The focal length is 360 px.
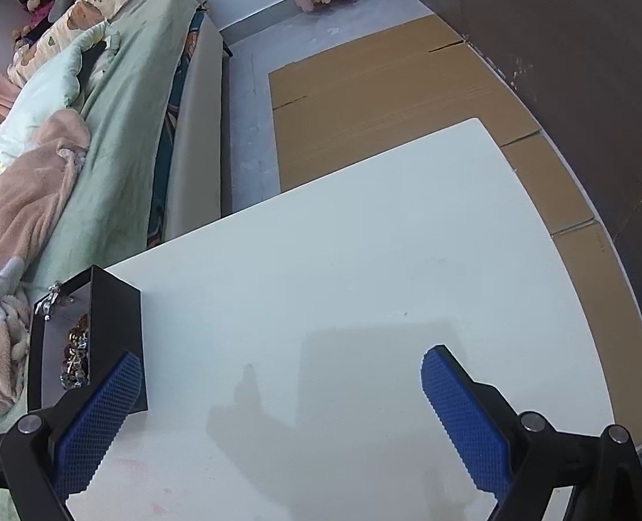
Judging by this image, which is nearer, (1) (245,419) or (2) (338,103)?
(1) (245,419)

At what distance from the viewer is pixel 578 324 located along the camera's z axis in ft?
0.535

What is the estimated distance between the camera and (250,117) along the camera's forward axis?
1.113 meters

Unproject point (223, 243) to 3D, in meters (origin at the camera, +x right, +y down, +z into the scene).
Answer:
(-0.081, -0.014, 0.291)

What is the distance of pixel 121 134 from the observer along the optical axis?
524 mm

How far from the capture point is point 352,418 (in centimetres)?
19.5

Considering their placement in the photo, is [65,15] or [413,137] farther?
[65,15]

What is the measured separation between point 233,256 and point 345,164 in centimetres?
65.3

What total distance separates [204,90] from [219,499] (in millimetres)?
1024

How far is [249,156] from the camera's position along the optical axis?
1022 mm

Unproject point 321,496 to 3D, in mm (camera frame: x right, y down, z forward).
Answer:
(4, 141, 179)

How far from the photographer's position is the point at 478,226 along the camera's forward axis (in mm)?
214

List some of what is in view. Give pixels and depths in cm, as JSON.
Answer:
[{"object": "black box", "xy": [90, 343], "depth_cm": 21.6}, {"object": "table", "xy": [367, 227], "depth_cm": 24.6}]

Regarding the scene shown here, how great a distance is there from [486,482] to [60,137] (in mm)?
726

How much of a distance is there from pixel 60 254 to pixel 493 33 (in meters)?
1.063

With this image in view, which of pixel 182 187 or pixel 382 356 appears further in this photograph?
pixel 182 187

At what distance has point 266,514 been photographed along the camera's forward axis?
182 millimetres

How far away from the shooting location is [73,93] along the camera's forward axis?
60.7 cm
